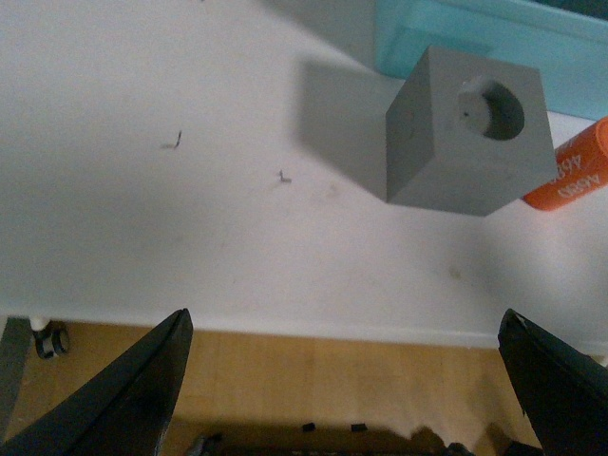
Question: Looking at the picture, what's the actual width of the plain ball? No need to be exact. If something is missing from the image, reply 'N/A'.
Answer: N/A

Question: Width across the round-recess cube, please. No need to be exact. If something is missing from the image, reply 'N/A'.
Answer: Roughly 0.13 meters.

